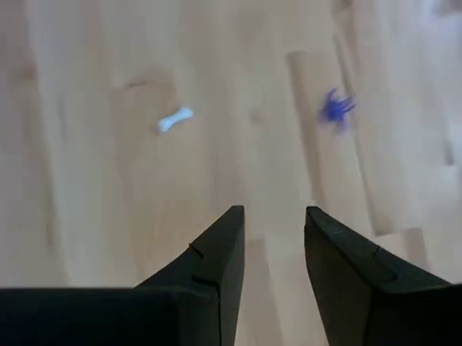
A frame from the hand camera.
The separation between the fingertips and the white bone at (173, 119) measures 140 mm.
